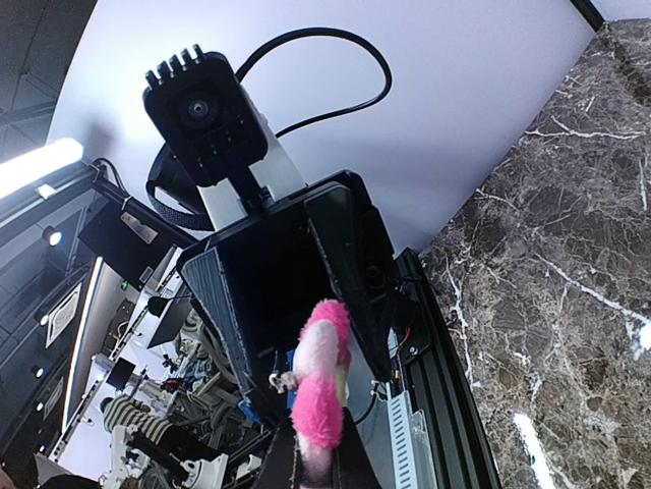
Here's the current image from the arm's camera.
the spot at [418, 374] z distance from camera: 509 mm
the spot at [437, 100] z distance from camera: 621 mm
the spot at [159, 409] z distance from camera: 2780 mm
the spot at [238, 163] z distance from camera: 137 mm
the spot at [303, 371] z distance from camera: 78 mm
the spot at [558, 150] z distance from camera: 476 mm
